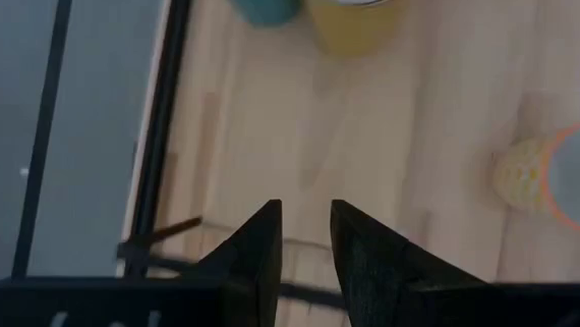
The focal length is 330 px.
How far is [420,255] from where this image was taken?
6.9cm

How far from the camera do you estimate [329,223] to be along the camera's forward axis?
12.76 inches

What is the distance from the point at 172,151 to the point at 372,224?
357 millimetres

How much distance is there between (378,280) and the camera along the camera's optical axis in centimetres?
7.0

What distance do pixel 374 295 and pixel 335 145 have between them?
10.23 inches

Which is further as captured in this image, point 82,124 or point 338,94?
point 82,124

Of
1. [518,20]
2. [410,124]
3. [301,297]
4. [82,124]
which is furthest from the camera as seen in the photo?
[82,124]

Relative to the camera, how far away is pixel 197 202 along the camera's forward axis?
393mm

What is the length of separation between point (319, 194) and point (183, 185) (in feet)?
0.565

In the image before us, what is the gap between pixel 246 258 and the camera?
0.219 feet

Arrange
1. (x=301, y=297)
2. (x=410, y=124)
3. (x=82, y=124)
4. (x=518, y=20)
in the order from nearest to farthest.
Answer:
(x=301, y=297), (x=410, y=124), (x=518, y=20), (x=82, y=124)

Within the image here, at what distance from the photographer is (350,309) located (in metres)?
0.088

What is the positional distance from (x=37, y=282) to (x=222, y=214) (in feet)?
1.021

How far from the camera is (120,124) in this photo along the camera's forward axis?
1.346 m

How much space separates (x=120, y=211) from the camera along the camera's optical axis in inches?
52.43

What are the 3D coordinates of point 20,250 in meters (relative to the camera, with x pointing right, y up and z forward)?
(-1.182, -0.380, 1.405)

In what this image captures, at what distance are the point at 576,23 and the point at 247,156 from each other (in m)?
0.363

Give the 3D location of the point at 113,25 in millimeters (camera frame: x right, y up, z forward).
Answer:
(-753, 586, 1369)

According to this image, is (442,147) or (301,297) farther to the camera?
(442,147)

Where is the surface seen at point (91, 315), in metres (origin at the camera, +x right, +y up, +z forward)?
(-0.021, -0.016, 0.034)

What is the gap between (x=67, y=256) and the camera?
1369mm

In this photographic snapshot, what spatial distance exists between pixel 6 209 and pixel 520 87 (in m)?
1.868

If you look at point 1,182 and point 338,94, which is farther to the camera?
point 1,182
